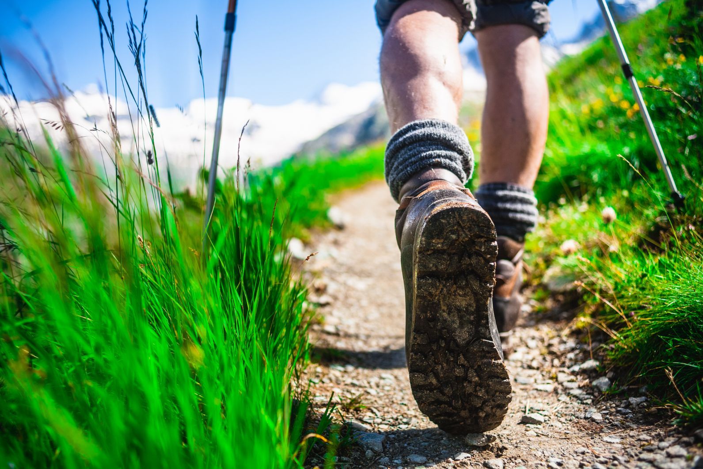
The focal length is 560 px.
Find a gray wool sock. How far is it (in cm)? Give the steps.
Location: (427, 152)
Endpoints: (385, 161), (468, 142)
Apparent size = √((468 − 385)² + (161 − 142)²) = 85 px
Real size ≈ 11.6 cm
Distance from the camera = focal length × real size ÷ apparent size = 560 × 11.6 ÷ 85 = 76.4 cm
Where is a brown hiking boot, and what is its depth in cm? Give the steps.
Location: (450, 309)
Endpoints: (436, 180), (467, 431)
Apparent size = √((467 − 436)² + (431 − 180)²) = 253 px
Real size ≈ 29.8 cm
Distance from the camera = focal length × real size ÷ apparent size = 560 × 29.8 ÷ 253 = 66.0 cm
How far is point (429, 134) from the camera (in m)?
0.754
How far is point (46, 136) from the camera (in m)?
0.616
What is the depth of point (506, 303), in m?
0.904
